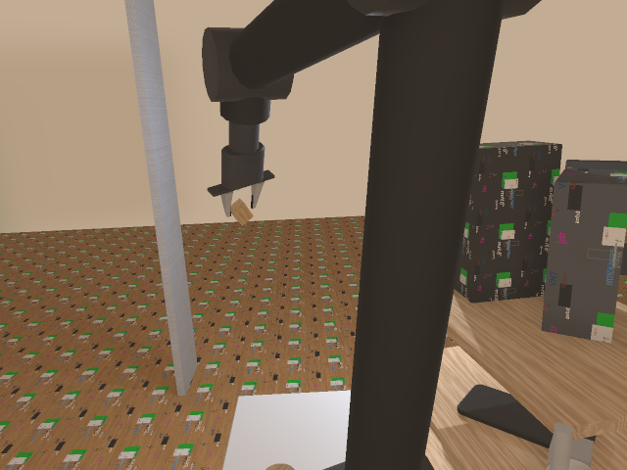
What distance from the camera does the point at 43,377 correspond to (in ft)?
7.214

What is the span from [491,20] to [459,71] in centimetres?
3.2

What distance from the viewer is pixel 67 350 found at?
8.035 feet

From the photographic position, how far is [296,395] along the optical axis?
923 mm

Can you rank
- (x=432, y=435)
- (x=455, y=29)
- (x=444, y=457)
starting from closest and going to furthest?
(x=455, y=29), (x=444, y=457), (x=432, y=435)

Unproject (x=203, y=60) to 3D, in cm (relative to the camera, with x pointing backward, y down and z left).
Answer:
(-65.1, -24.0, 15.1)

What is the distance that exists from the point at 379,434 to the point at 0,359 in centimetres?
261.3

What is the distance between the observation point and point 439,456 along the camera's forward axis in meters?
0.728

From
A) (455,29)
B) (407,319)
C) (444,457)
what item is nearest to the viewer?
(455,29)

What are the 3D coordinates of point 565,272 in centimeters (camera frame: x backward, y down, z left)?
(-46.9, 3.7, -25.0)

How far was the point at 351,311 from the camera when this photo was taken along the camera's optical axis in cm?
274.9

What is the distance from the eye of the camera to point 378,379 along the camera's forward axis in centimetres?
36.5

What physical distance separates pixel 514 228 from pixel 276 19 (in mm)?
350

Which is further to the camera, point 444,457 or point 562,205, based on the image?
point 444,457

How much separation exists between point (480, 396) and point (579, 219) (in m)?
0.282

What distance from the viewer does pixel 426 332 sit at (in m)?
0.342

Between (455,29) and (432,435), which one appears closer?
(455,29)

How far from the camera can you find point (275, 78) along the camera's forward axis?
1.784ft

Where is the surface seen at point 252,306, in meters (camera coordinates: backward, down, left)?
(-2.881, 0.437, 0.372)

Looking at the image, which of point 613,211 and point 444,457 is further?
point 444,457

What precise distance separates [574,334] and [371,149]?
1.048 feet

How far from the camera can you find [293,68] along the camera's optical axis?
0.481 meters

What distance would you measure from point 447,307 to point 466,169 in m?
0.107
